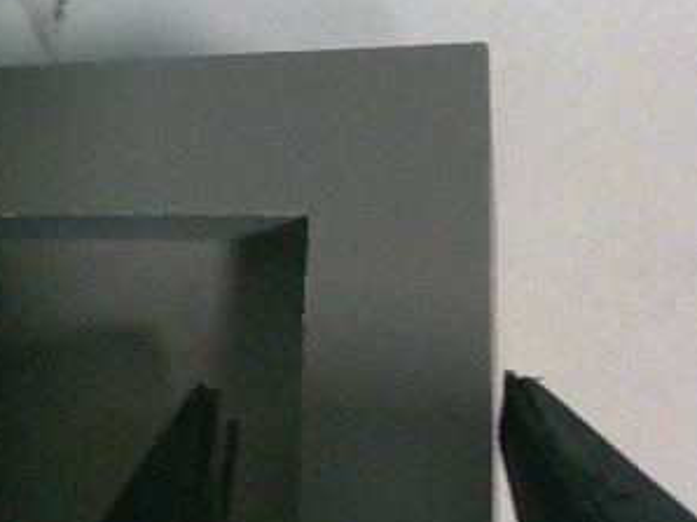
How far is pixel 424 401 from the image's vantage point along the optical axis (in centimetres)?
9.9

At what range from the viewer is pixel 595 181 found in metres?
0.18

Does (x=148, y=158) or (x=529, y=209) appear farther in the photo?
(x=529, y=209)

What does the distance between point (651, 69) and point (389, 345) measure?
0.368 ft

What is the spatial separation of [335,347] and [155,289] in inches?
1.16

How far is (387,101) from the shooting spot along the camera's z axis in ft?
0.35

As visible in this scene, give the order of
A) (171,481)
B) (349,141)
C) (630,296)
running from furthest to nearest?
1. (630,296)
2. (349,141)
3. (171,481)

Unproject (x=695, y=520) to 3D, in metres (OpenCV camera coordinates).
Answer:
(0.028, 0.021, 0.081)

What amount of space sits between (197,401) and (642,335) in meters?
0.11

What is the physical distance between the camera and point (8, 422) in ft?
0.39

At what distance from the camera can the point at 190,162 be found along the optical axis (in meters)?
0.11

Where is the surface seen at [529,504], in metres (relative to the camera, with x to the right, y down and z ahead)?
(0.017, 0.023, 0.095)

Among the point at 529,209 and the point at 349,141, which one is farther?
the point at 529,209

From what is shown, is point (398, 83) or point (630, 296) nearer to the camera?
point (398, 83)

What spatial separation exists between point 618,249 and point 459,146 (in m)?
0.09

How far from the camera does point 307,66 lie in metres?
0.11

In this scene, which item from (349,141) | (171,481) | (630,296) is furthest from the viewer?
(630,296)

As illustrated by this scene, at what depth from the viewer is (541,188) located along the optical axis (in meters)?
0.19

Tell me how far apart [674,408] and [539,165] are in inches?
2.01

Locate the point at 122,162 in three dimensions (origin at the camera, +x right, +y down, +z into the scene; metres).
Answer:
(-0.028, -0.012, 0.112)

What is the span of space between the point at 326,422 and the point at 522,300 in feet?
0.30

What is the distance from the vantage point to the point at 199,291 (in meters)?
0.12

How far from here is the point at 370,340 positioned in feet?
0.33
